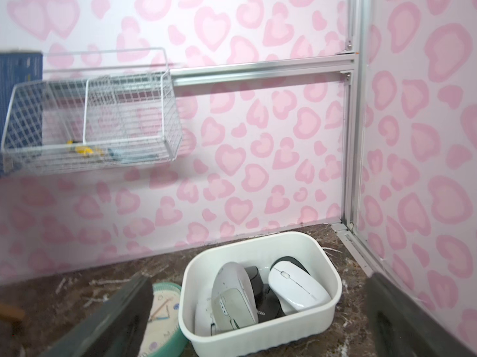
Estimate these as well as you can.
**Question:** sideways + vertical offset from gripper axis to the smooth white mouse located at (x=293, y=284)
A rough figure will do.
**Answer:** Right by 6 cm; down by 23 cm.

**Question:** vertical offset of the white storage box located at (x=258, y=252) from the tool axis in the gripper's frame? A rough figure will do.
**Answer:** Down by 26 cm.

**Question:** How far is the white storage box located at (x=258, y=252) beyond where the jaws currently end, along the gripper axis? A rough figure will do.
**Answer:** 26 cm.

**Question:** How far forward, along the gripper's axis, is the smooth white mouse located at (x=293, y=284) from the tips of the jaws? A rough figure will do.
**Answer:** 17 cm.

